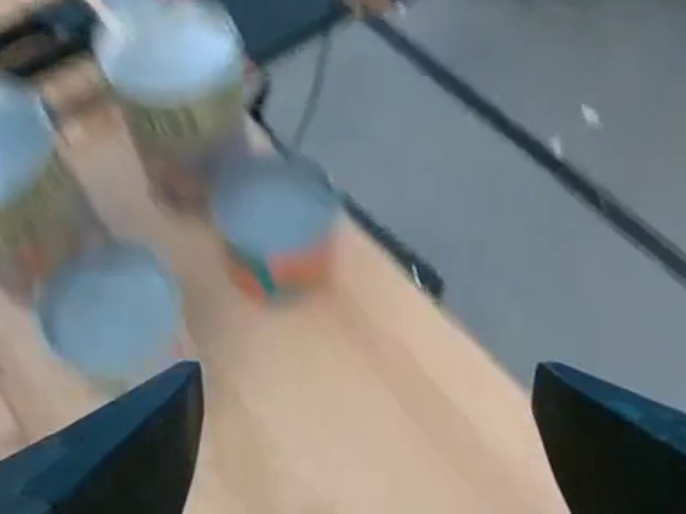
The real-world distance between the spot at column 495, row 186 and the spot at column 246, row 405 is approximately 1.5 m.
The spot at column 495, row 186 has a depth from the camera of 1.7 m.
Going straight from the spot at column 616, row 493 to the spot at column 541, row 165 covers 1.7 m.
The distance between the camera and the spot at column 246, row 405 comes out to 0.3 m.
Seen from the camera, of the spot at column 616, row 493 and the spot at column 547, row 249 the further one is the spot at column 547, row 249.
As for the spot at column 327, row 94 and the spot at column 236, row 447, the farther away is the spot at column 327, row 94.
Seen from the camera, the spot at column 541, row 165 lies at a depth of 1.7 m.
